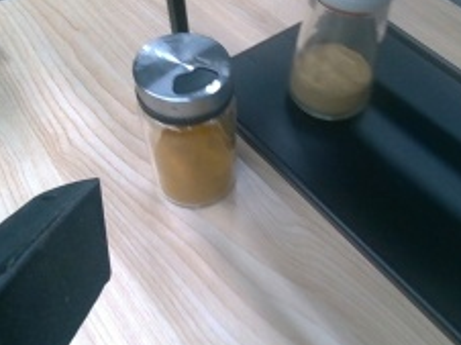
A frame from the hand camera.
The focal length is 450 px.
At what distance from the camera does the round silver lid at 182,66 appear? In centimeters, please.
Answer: 25.9
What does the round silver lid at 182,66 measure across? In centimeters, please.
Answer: 5.1
